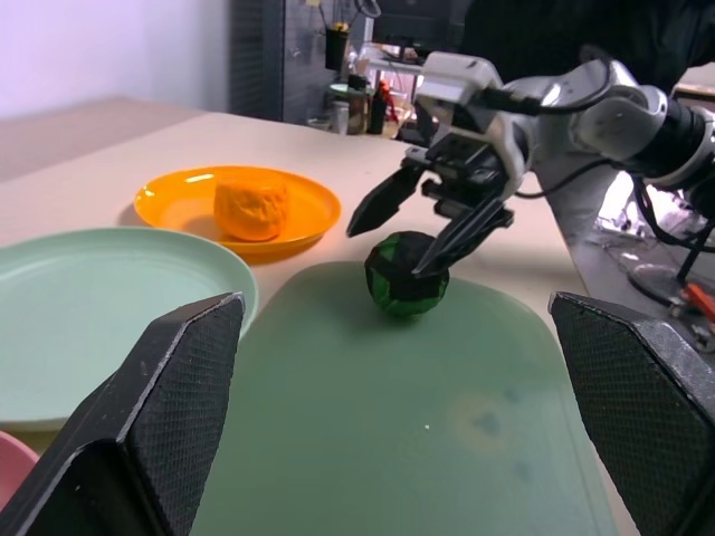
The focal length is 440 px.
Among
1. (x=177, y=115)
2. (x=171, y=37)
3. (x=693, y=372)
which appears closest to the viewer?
(x=693, y=372)

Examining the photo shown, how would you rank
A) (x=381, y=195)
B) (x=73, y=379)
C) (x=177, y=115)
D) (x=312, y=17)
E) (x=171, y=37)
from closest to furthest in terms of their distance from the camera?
(x=73, y=379)
(x=381, y=195)
(x=177, y=115)
(x=171, y=37)
(x=312, y=17)

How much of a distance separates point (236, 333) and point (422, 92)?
216 mm

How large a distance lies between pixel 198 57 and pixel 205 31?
0.219ft

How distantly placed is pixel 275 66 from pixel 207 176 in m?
0.772

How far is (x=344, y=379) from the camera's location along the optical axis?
0.859 feet

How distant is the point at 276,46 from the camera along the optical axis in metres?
1.110

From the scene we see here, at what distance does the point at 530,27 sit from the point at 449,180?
0.736 meters

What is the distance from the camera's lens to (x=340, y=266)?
37.7 centimetres

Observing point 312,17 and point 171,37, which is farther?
point 312,17

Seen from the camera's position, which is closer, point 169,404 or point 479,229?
point 169,404

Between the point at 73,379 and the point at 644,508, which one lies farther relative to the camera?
the point at 73,379

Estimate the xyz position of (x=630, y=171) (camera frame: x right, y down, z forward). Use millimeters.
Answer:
(227, -82, 364)

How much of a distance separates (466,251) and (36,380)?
258 millimetres

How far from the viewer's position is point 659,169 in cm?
34.5

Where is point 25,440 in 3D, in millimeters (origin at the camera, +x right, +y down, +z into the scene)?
(-150, 77, 196)

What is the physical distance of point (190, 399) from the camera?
0.072m

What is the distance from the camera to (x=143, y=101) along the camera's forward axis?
0.833 m

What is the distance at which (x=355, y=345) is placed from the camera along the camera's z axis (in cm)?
28.8

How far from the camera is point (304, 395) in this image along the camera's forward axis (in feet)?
0.810

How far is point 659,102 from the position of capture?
314 millimetres

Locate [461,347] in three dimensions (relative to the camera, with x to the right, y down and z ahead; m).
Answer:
(0.070, 0.053, 0.299)

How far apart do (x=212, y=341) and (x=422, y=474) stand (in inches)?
6.61
